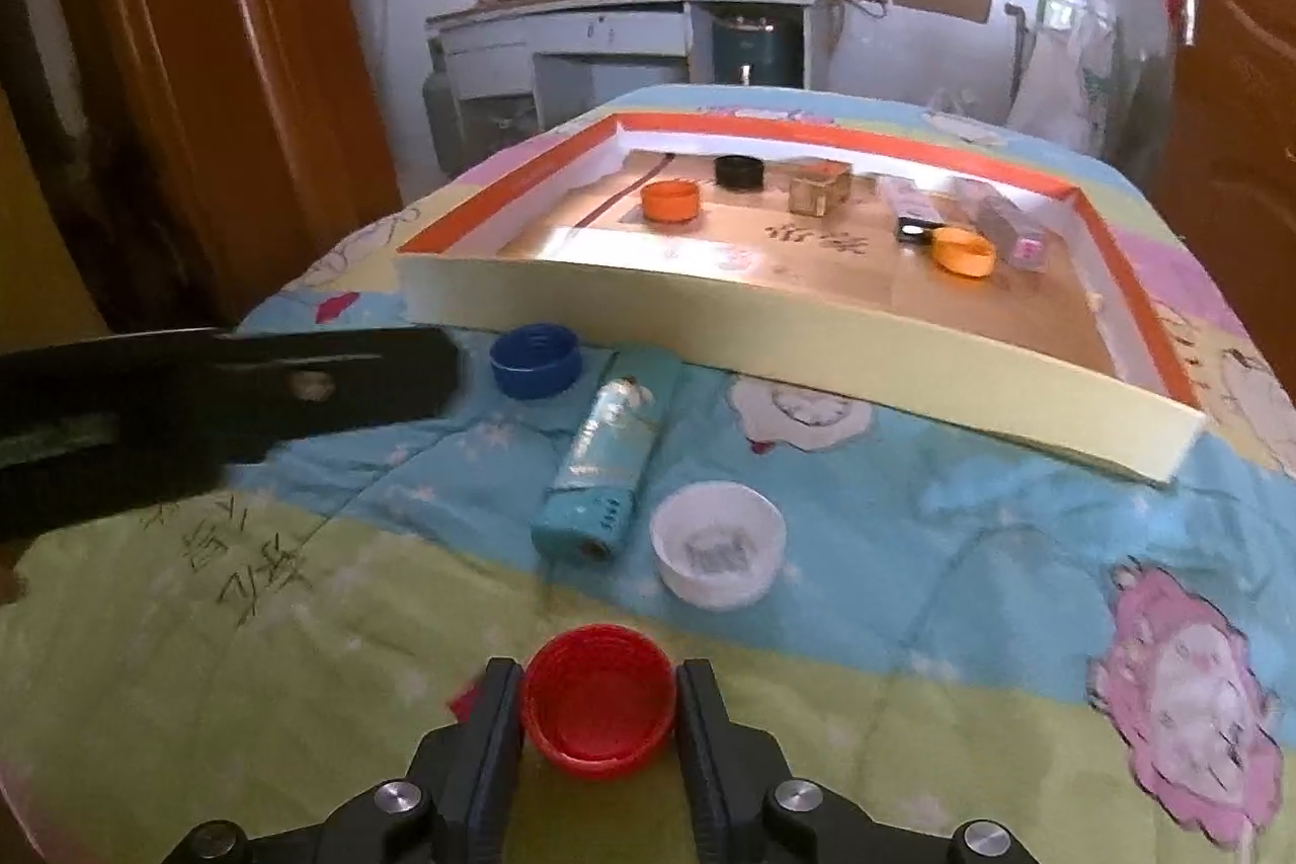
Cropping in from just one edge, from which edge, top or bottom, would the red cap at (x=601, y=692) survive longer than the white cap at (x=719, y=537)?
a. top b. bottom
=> a
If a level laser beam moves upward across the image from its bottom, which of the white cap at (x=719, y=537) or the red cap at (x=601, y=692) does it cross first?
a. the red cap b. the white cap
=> a
